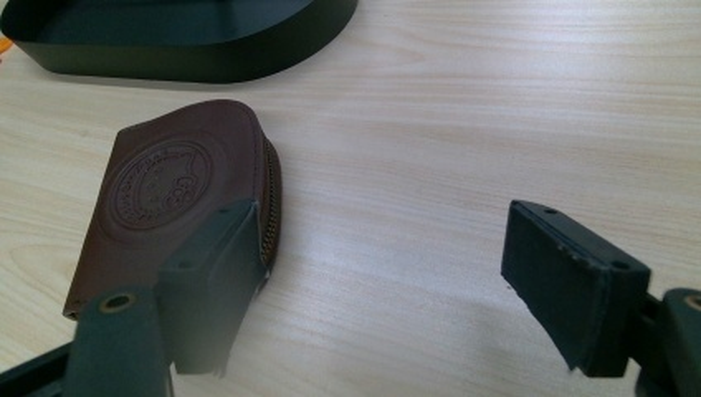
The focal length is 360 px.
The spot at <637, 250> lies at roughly 13cm from the camera.
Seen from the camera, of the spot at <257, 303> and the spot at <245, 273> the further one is the spot at <257, 303>.
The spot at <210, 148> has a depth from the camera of 17cm.
